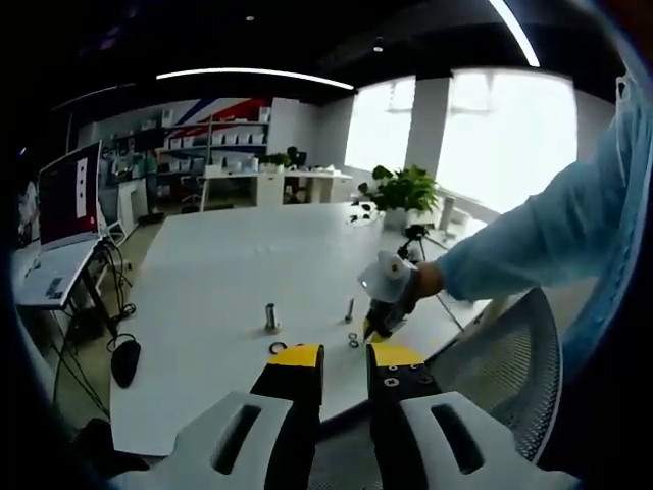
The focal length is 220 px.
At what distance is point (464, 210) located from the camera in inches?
92.19

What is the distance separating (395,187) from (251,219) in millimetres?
738

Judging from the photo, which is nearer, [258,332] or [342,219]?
[258,332]

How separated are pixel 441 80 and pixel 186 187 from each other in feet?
16.932

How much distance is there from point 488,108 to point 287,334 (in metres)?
2.971

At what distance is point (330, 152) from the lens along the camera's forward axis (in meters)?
4.896

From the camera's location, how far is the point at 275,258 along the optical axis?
69.6 centimetres

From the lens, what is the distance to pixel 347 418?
0.889ft

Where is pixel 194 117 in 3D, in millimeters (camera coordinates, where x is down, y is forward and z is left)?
(-2997, 3445, 3345)

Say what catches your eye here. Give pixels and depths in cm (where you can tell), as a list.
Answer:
- potted plant (403, 189): 104.2 cm
- computer mouse (124, 360)
- monitor (69, 194)
- small stud (349, 314): 47.9 cm

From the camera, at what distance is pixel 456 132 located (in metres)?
2.241

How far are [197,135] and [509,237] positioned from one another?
543.4 cm

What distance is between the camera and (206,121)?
362.0 centimetres

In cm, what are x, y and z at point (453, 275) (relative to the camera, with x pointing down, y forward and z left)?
(4.1, 30.8, -17.7)

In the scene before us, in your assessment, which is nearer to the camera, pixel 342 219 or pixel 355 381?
pixel 355 381

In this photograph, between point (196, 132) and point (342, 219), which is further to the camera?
point (196, 132)

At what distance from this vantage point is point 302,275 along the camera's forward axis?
62.8 centimetres

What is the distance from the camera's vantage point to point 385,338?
377mm
